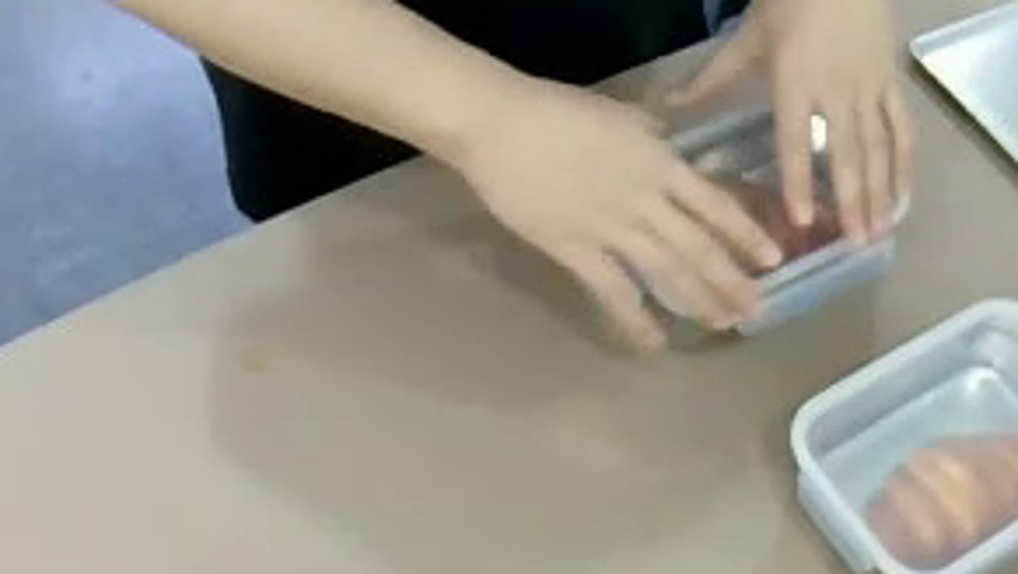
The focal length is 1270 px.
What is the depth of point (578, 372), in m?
0.795
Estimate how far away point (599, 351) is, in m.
0.803
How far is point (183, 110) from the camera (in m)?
2.079
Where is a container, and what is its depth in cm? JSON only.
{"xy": [995, 369], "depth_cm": 78.6}
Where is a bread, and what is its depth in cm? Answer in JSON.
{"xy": [963, 484], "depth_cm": 71.4}
